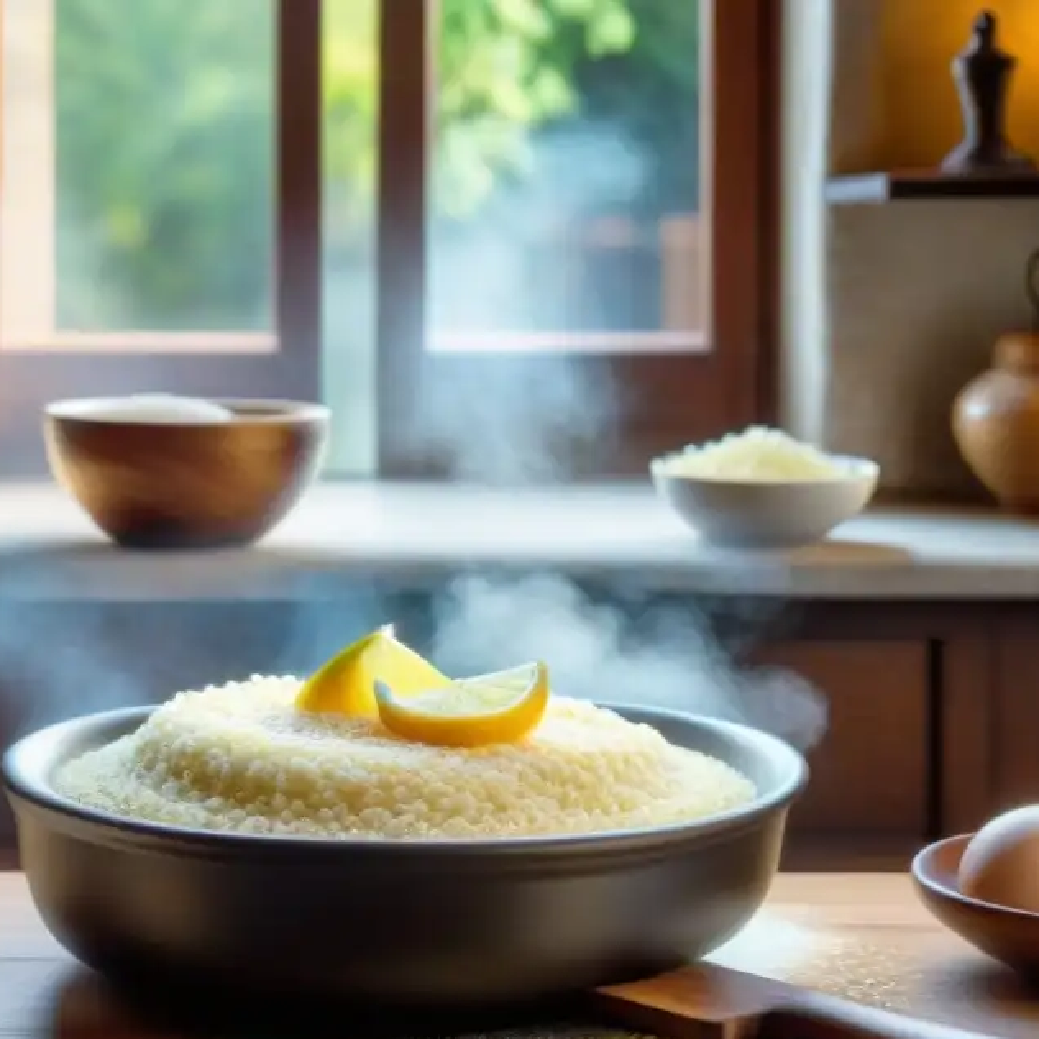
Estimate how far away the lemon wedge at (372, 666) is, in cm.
133.3
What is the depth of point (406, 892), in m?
1.18
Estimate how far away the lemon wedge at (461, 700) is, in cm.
127.6
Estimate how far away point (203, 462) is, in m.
2.73
